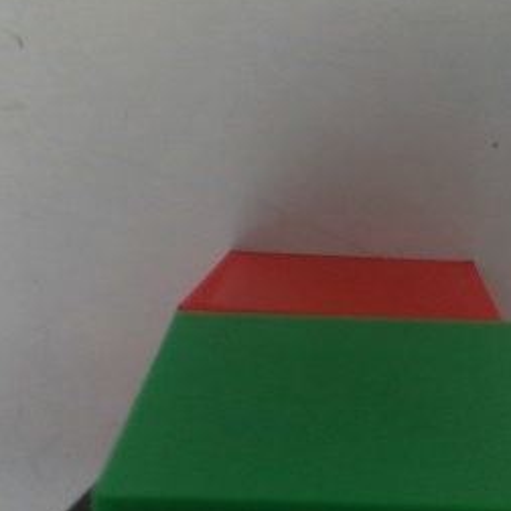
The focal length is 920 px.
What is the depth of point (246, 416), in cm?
10.3
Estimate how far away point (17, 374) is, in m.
0.194
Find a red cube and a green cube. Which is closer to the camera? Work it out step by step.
Red cube: at (341, 290), depth ≈ 16.0 cm
Green cube: at (361, 469), depth ≈ 9.3 cm
Compare the depths: 9.3 < 16.0
Answer: green cube
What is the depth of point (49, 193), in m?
0.184
